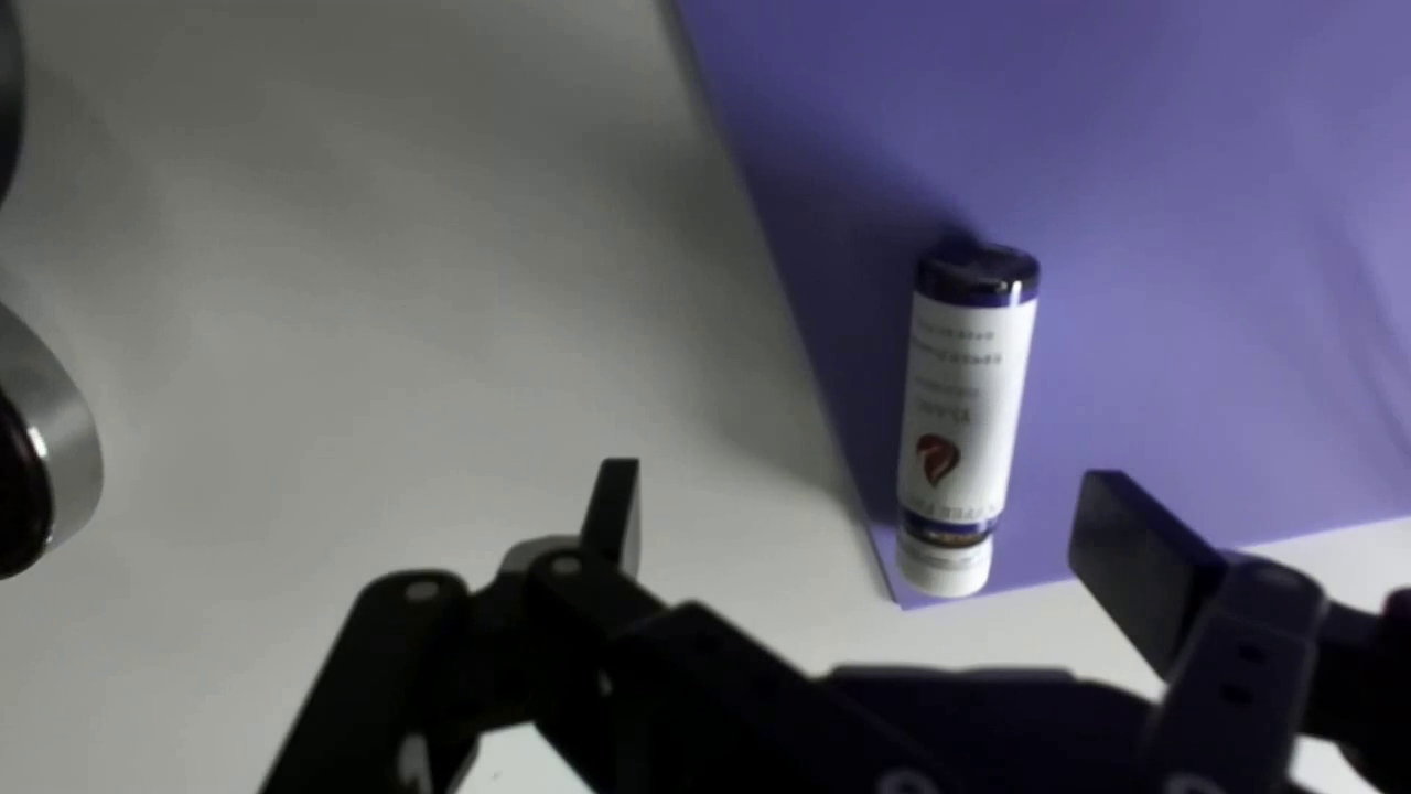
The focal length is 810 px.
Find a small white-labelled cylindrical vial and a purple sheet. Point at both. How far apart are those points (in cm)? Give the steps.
Small white-labelled cylindrical vial: pixel (965, 409), depth ≈ 16.4 cm
Purple sheet: pixel (1158, 222), depth ≈ 16.4 cm
Gap across the image ≈ 5.5 cm
Depth gap = 16.4 - 16.4 = 0.0 cm
Distance = √(gap across the image² + depth gap²) = √(5.5² + 0.0²) = 5.5 cm
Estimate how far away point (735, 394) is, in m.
0.198
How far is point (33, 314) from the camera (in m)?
0.218
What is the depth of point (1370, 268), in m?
0.163
